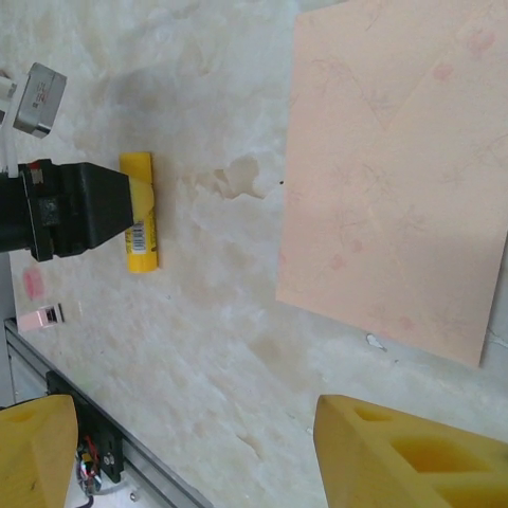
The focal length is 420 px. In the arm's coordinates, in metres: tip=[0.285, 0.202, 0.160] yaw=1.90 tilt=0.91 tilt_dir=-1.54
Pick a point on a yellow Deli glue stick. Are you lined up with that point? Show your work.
Yellow Deli glue stick: pixel (134, 164)
Where the gripper would land if lowered straight down: (449, 292)
Offset right in the picture ~ -0.226 m
Offset up in the picture ~ 0.057 m
Picture right, in the arm's axes = (cos(yaw), sin(yaw)) = (cos(1.90), sin(1.90)) = (-0.323, 0.946)
Picture up, in the arm's axes = (-sin(yaw), cos(yaw)) = (-0.946, -0.323)
Move = offset right * picture right + offset up * picture up = -0.226 * (-0.323, 0.946) + 0.057 * (-0.946, -0.323) = (0.019, -0.232) m
New position = tip + move = (0.285, 0.202) + (0.019, -0.232) = (0.304, -0.030) m
Length of the move = sqrt(0.019**2 + (-0.232)**2) = 0.233 m
Lined up (within 0.02 m)? 0.233 >= 0.02, so no
